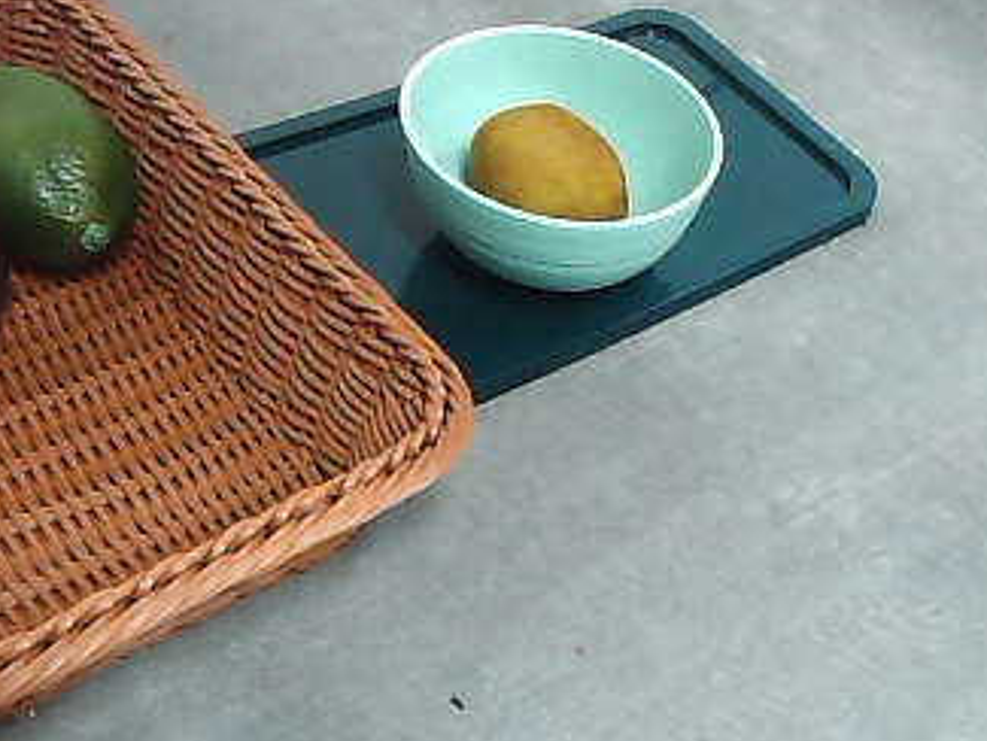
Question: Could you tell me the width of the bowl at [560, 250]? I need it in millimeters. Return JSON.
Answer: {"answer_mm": 119}

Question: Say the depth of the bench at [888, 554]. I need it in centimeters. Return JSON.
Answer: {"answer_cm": 48.8}

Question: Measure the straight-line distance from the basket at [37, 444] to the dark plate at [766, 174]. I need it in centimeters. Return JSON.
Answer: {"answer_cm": 32.5}

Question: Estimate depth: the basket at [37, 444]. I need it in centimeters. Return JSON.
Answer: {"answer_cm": 44.1}

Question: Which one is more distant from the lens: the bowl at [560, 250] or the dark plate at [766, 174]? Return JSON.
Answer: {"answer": "dark plate"}

